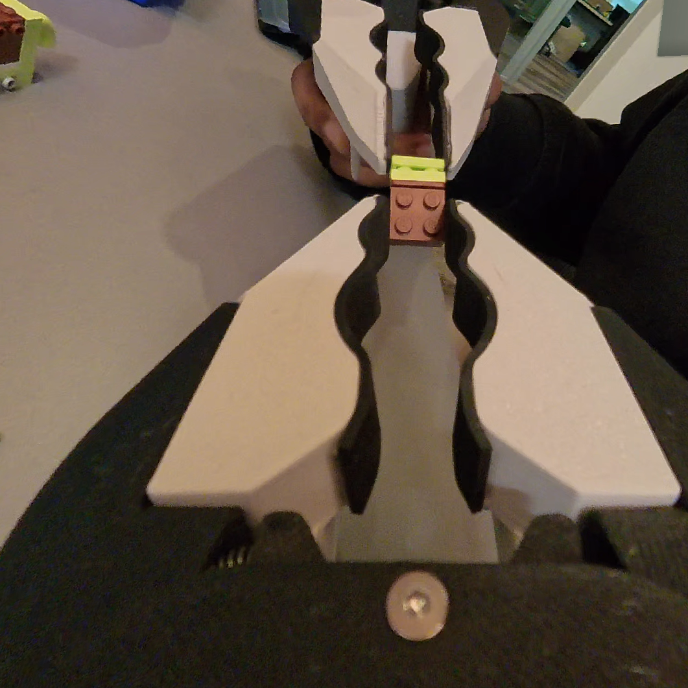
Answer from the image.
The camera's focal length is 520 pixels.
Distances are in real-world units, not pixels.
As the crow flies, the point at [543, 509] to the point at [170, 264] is 17.6 centimetres.
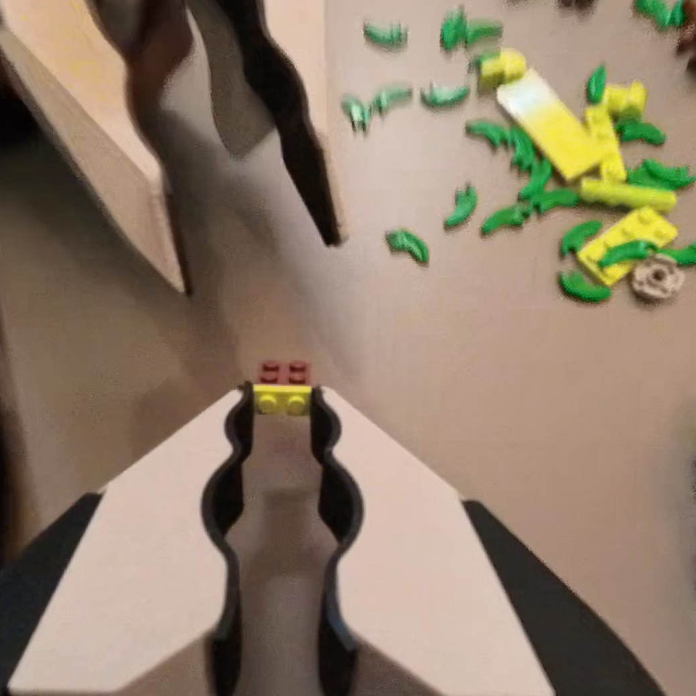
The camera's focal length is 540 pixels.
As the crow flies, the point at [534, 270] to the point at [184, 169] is 14.8 centimetres.
